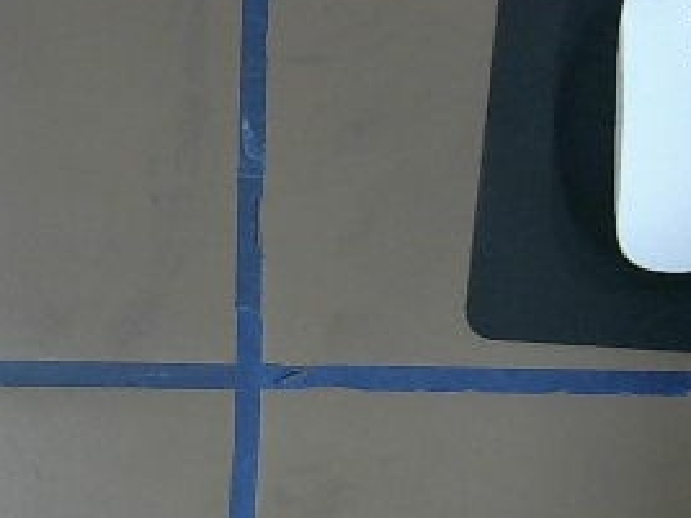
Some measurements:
### Can you tell how far the spot at [137, 50] is from the camera? Roughly is fine. Don't use digits.
four hundred forty-six millimetres

### I want to know how far the spot at [596, 503] is from the spot at [137, 50]. Roughly is fine. Don't use digits.
two hundred fifty-two millimetres

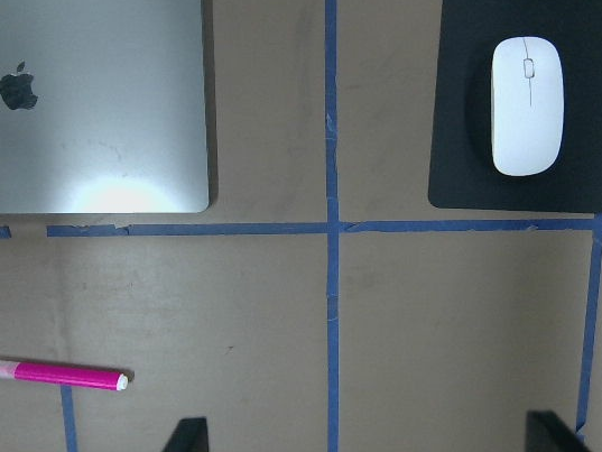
### Can you tell how far the spot at [357, 6] is from the camera? Roughly is fine. Don't use digits.
four hundred twenty-seven millimetres

### I want to know how far the spot at [166, 275] is from the spot at [107, 18]. Roughly is fine. Don't use digits.
two hundred nineteen millimetres

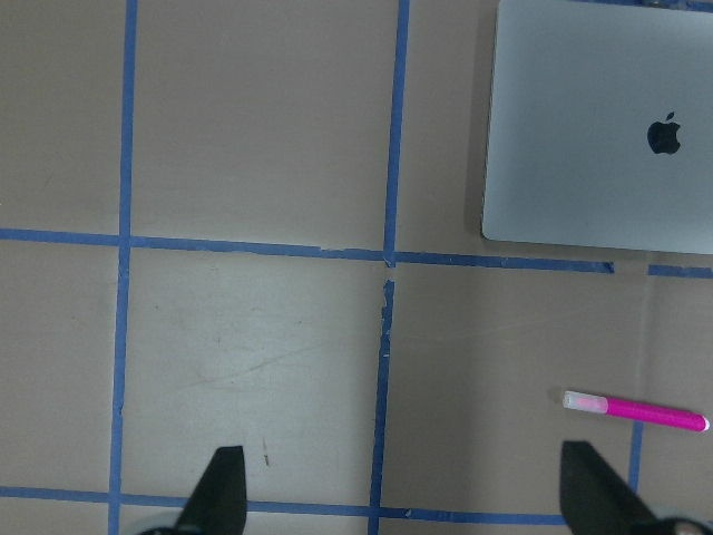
### Can you tell how far the spot at [42, 197] is from the camera? Roughly is fine. Don't use digits.
four hundred fifty-nine millimetres

### I want to know how far the spot at [676, 186] is from the spot at [690, 171]. Roughly is fine. Don't use digits.
eighteen millimetres

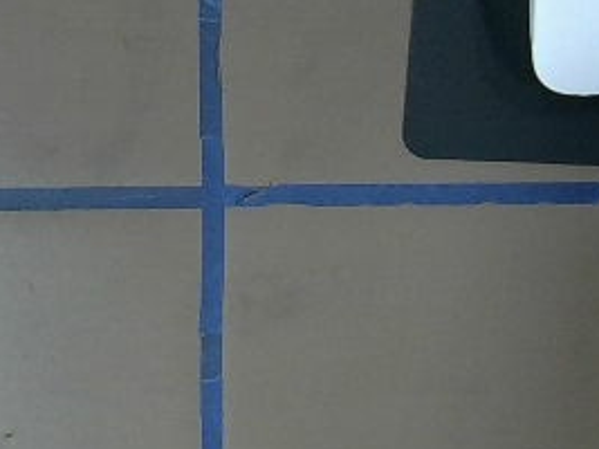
### Can you tell how far the spot at [97, 30] is from the camera? Roughly is fine. Don't use digits.
four hundred thirty-eight millimetres

### I want to know how far the spot at [427, 41] is from the spot at [108, 438]. Roughly is fine. Don't use digits.
two hundred twenty-nine millimetres

